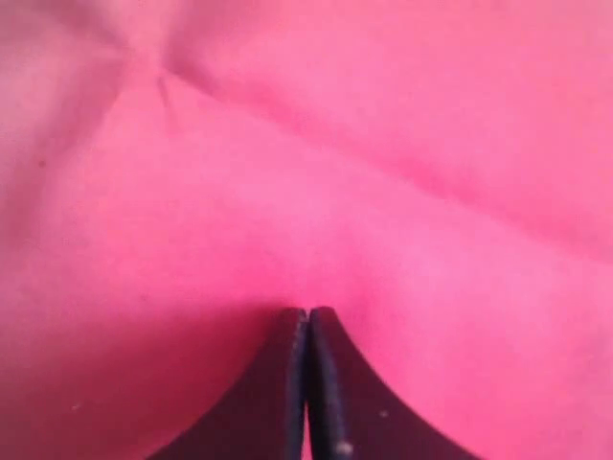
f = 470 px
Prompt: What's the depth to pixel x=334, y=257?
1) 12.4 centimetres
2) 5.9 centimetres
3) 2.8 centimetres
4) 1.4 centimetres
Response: 1) 12.4 centimetres

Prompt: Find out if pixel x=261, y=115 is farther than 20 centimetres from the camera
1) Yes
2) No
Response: 2) No

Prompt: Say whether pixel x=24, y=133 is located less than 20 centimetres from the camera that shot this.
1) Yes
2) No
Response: 1) Yes

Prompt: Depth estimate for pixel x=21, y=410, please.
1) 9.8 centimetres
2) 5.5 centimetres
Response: 1) 9.8 centimetres

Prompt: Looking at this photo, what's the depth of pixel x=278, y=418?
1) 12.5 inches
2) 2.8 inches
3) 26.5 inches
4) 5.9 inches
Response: 2) 2.8 inches

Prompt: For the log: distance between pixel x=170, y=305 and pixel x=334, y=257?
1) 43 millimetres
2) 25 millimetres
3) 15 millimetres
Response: 1) 43 millimetres

